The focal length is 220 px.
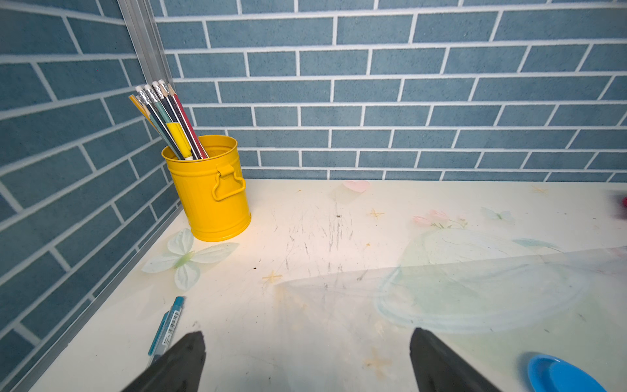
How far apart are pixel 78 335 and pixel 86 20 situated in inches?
14.54

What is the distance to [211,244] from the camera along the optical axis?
0.330m

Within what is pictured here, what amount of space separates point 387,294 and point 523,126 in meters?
0.452

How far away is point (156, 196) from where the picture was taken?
1.371 ft

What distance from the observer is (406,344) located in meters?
0.214

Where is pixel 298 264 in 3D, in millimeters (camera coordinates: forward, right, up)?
(296, -15, -80)

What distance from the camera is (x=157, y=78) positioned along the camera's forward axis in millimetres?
391

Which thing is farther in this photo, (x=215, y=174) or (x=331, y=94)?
(x=331, y=94)

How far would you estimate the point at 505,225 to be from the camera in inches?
13.95

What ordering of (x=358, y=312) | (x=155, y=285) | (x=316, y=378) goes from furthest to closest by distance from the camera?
(x=155, y=285) → (x=358, y=312) → (x=316, y=378)

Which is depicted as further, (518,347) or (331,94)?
(331,94)

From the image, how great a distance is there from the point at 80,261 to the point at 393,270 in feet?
1.354

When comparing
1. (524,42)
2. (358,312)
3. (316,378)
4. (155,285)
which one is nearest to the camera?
(316,378)

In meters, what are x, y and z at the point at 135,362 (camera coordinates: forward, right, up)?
(0.207, -0.165, -0.143)

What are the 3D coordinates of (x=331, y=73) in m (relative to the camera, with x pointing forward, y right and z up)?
(0.410, 0.042, 0.223)

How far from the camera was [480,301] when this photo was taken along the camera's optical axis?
0.248 metres

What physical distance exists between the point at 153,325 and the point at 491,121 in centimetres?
63.0

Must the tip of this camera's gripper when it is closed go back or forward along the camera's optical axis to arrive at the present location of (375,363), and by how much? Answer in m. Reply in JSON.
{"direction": "forward", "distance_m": 0.106}

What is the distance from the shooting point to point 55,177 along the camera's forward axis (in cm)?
26.1

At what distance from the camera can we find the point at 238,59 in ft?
1.337

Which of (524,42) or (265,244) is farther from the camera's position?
(524,42)

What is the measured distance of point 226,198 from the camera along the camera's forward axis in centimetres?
31.3

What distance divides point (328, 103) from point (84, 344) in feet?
1.536

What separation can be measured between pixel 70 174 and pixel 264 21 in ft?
1.168

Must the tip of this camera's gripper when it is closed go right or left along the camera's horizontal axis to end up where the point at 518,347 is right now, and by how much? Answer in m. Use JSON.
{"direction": "right", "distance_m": 0.200}

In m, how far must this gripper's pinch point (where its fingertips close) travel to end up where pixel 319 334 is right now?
0.148

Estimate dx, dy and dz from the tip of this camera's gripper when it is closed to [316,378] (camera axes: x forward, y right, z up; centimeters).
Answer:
(9.8, 0.6, -9.6)
